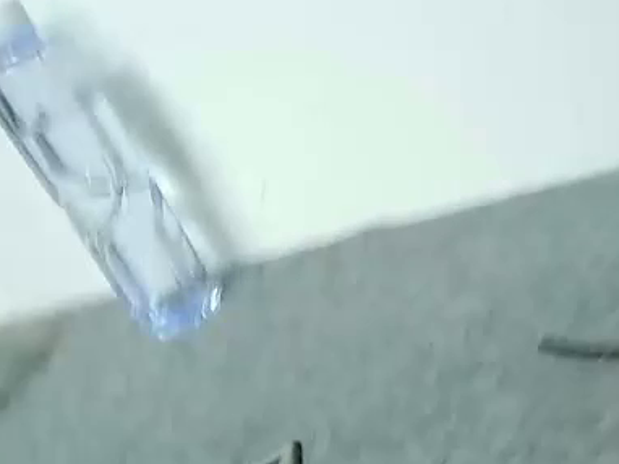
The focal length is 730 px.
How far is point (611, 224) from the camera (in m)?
0.463
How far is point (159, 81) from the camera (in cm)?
49.0
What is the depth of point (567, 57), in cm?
47.0
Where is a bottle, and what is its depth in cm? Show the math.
Position in the image: (117, 193)
Edges: (52, 199), (140, 138)
Apparent size = √((140 - 52)² + (199 - 138)²) = 107 px
Actual size ≈ 7.2 cm
Depth = focal length · actual size / apparent size = 730 · 7.2 / 107 = 49.1 cm
